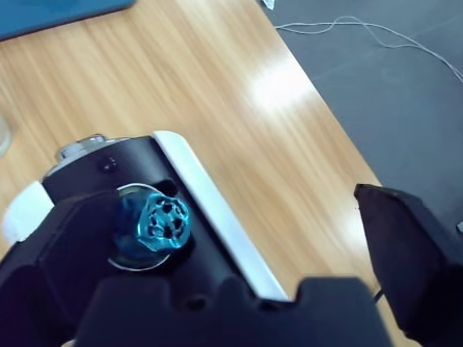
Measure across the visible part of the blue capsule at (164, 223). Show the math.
Actual size ≈ 2.4 cm
Opposite edges: (156, 251), (173, 197)
Size in pixels = √((173 - 156)² + (251 - 197)²) = 57 px
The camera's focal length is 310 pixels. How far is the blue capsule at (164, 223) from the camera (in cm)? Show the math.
Distance = focal length × actual size / size in pixels = 310 × 2.4 / 57 = 13.1 cm
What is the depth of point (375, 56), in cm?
178.2
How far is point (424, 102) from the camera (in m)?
1.80
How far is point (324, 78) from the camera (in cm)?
160.8
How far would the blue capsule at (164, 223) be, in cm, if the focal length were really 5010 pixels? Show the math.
Distance = focal length × actual size / size in pixels = 5010 × 2.4 / 57 = 210.9 cm
